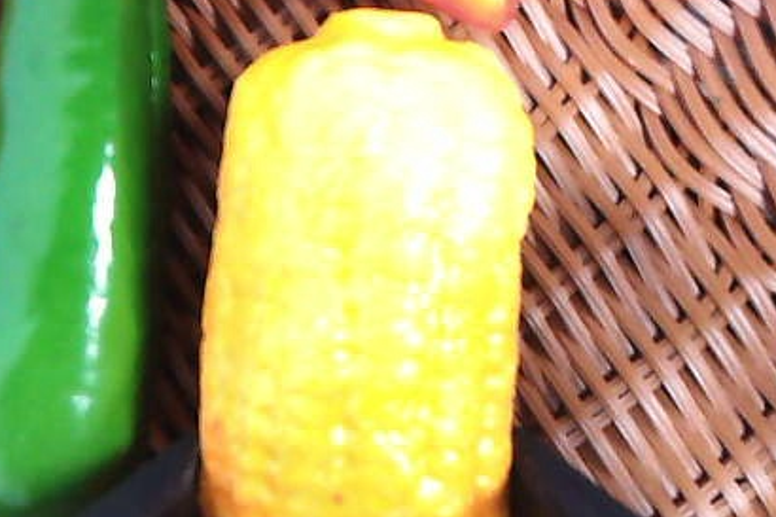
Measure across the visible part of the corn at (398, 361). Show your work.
Physical size ≈ 4.0 cm
Edges: (202, 349), (517, 369)
Size in pixels = √((517 - 202)² + (369 - 349)²) = 316 px
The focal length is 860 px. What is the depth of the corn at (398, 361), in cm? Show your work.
Depth = focal length × physical size / size in pixels = 860 × 4.0 / 316 = 10.9 cm
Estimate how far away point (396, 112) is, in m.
0.103
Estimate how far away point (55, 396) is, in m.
0.130
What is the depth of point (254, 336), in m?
0.104
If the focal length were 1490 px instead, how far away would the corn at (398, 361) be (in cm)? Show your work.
Depth = focal length × physical size / size in pixels = 1490 × 4.0 / 316 = 18.9 cm
